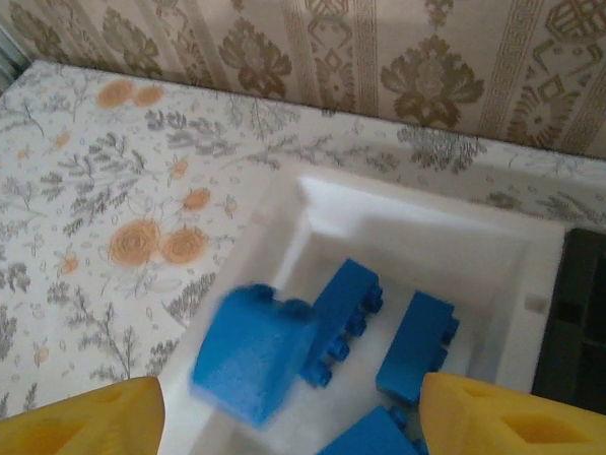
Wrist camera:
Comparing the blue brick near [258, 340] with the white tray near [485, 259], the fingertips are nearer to the blue brick.
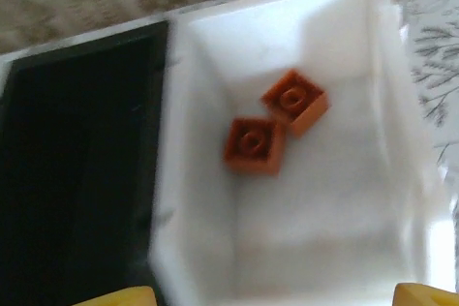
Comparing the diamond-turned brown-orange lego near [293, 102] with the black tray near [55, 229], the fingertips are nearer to the diamond-turned brown-orange lego.
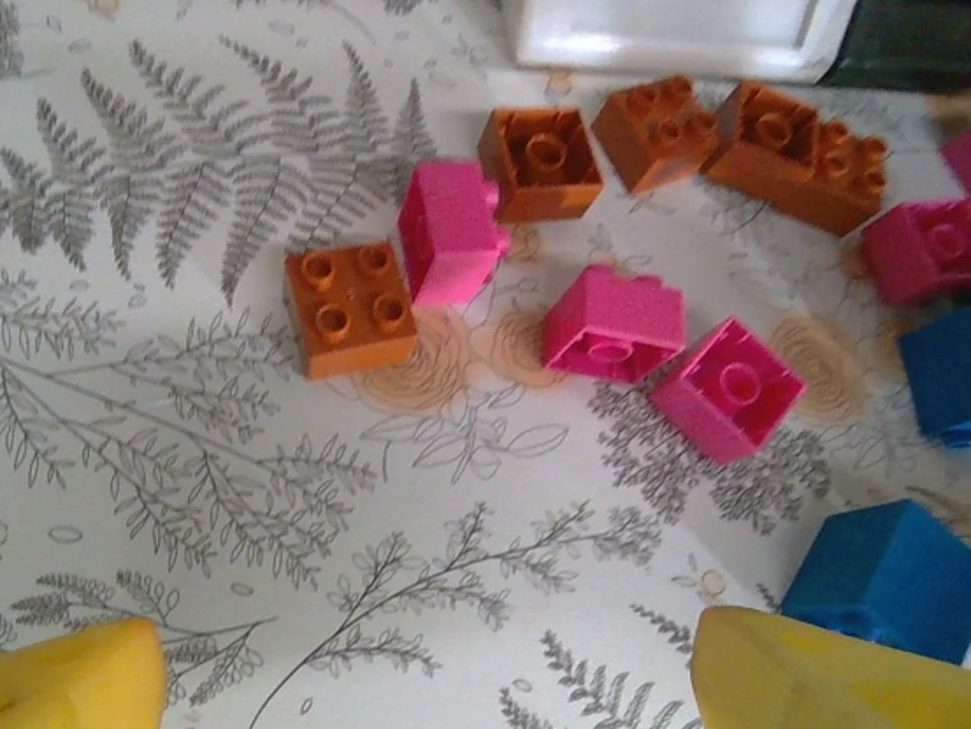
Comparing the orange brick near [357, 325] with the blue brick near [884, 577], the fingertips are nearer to the orange brick.
